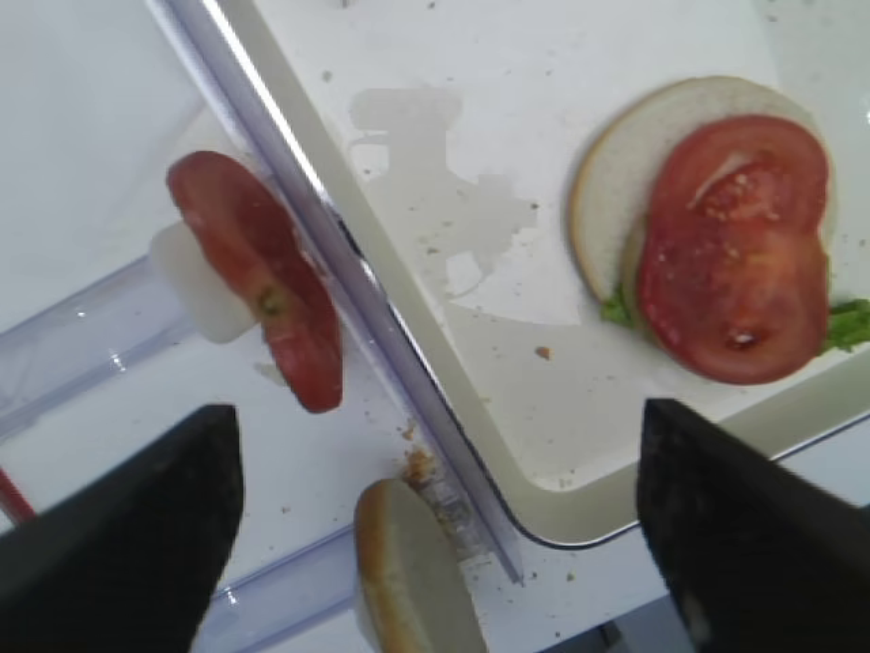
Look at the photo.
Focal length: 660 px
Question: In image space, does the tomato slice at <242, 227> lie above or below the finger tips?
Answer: The tomato slice at <242, 227> appears above the finger tips in the image.

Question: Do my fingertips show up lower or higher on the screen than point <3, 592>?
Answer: In the 2D image, the fingertips appear higher than point <3, 592>.

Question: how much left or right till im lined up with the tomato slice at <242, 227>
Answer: Roughly 57 mm to the left.

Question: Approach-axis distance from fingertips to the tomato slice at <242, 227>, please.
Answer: 88 mm from the fingertips.

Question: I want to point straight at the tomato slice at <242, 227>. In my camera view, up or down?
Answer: Go up to aim at the tomato slice at <242, 227>.

